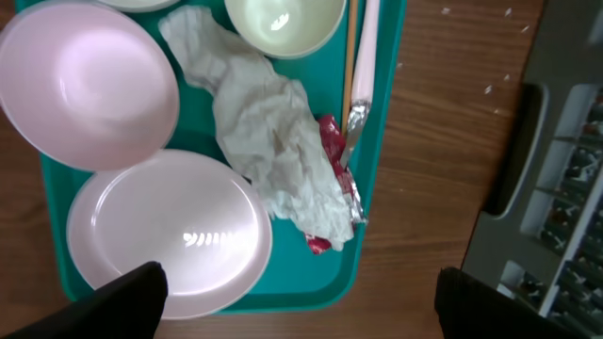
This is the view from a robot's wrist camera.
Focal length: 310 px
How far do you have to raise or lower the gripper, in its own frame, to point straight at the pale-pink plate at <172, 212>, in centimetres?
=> Down 9.8 cm
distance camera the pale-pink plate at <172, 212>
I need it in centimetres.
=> Approximately 30.3 cm
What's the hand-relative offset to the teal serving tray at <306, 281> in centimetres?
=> Right 0.5 cm, down 20.5 cm, forward 19.7 cm
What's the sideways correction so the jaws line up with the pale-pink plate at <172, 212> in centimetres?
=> Left 12.8 cm
